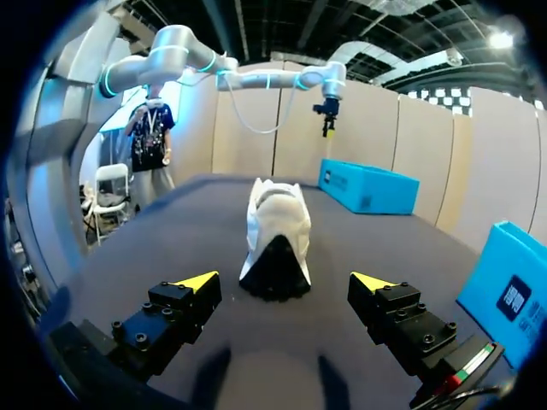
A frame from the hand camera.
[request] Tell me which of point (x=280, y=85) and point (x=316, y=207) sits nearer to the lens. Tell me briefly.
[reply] The nearer one is point (x=316, y=207).
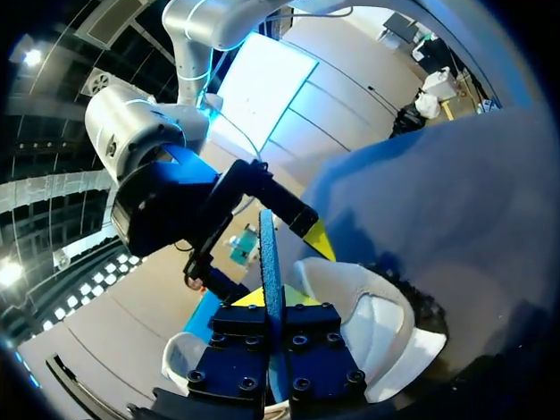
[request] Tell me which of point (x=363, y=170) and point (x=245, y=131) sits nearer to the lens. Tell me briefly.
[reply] The nearer one is point (x=363, y=170).
